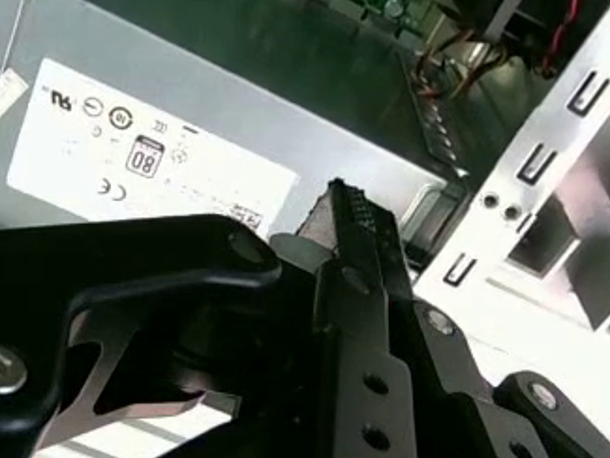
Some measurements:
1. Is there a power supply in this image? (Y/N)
Y
